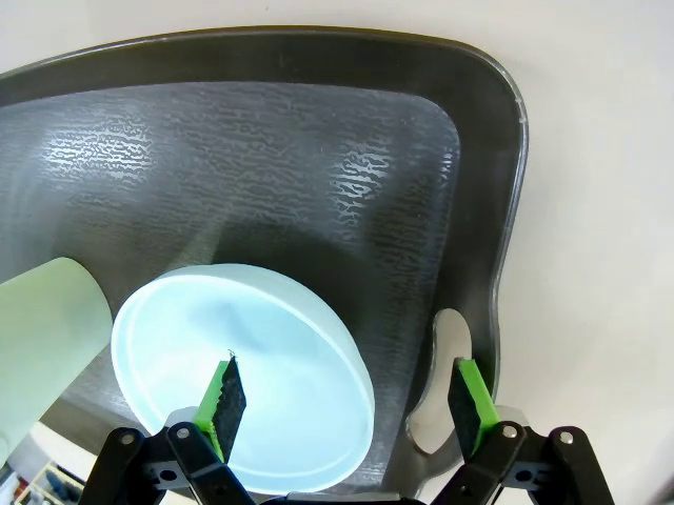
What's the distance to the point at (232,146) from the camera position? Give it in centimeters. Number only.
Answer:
15.6
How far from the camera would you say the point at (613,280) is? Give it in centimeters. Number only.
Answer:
14.7
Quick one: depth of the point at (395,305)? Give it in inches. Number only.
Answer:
6.7
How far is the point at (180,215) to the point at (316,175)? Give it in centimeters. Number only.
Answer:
7.1
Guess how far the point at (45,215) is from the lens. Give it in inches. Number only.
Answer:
7.5
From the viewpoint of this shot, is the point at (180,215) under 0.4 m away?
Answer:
yes
